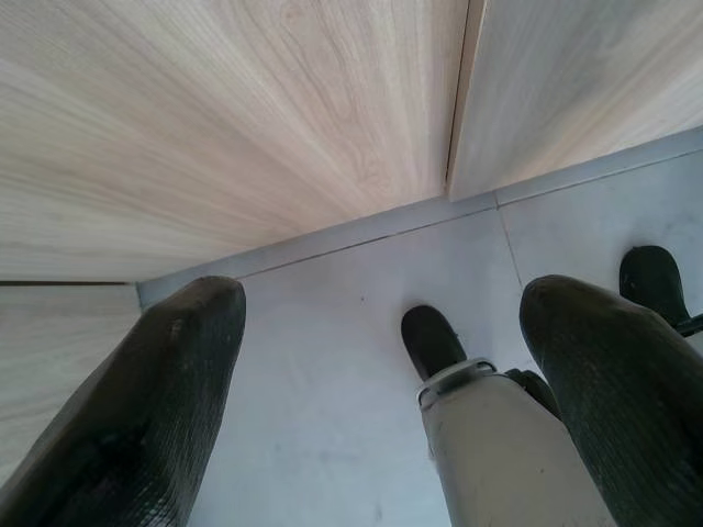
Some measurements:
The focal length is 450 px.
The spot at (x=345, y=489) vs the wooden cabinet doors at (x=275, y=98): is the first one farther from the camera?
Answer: Yes
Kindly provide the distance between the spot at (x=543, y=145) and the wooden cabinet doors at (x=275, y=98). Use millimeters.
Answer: 309 mm
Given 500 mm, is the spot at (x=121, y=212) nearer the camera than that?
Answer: Yes
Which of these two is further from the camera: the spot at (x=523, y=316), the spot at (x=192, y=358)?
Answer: The spot at (x=523, y=316)
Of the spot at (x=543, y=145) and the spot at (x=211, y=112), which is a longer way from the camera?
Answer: The spot at (x=543, y=145)
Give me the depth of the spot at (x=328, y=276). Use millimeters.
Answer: 667 mm
